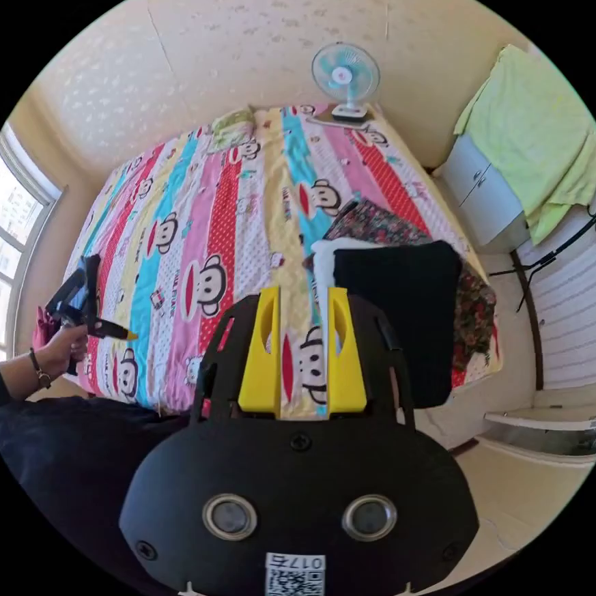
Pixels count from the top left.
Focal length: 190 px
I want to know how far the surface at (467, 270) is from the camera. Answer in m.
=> about 0.400 meters
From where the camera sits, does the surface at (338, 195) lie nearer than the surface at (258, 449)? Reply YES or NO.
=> NO
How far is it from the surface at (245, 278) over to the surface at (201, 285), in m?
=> about 0.142 meters
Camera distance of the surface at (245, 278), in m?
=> about 0.511 meters
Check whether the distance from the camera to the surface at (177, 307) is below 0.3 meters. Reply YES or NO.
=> NO
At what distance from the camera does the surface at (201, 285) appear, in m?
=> about 0.520 meters
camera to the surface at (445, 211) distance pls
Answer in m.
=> about 0.494 meters
